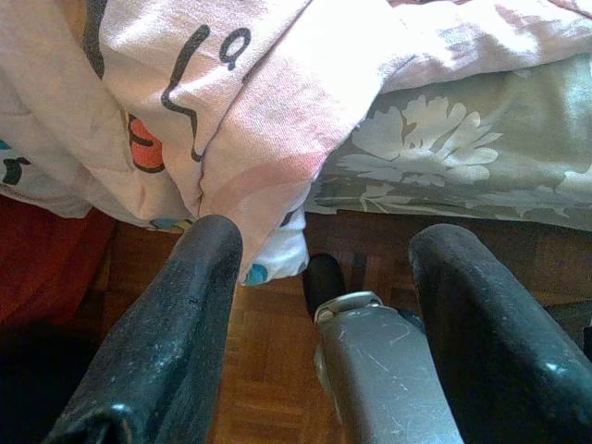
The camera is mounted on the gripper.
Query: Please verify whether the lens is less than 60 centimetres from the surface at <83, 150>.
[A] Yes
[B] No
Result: [A]
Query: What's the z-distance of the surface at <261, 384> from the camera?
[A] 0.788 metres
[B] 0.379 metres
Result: [A]
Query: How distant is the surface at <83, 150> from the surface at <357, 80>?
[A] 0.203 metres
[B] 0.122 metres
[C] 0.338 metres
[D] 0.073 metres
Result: [A]
